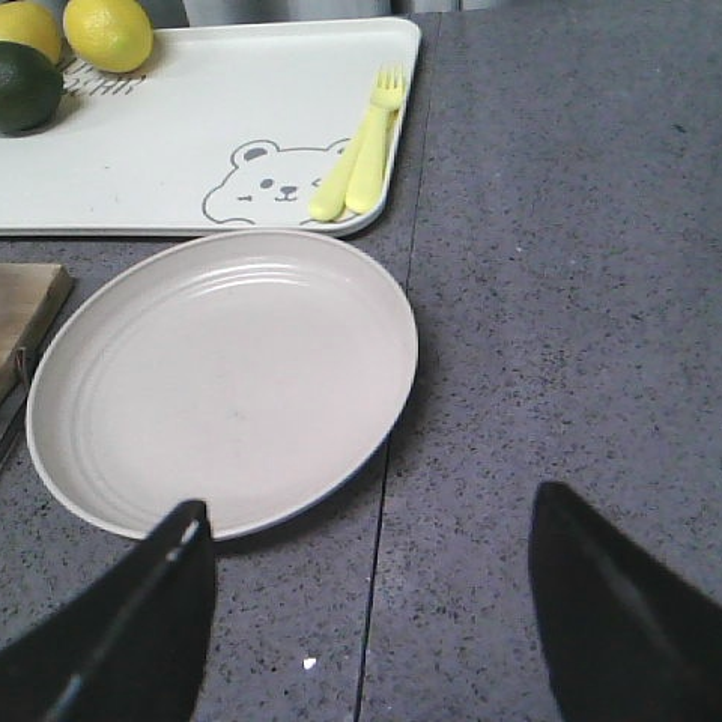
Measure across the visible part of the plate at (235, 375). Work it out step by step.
True span ~ 19.4 cm
Edges: (33, 384), (411, 384)
Span in pixels = 411 - 33 = 378 px
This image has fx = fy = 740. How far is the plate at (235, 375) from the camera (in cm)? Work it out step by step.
Distance from the camera = focal length * true span / span in pixels = 740 * 19.4 / 378 = 38.0 cm
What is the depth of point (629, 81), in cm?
53.5
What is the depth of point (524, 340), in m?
0.390
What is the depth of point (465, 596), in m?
0.304
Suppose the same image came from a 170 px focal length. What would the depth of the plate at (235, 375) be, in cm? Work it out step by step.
Distance from the camera = focal length * true span / span in pixels = 170 * 19.4 / 378 = 8.7 cm
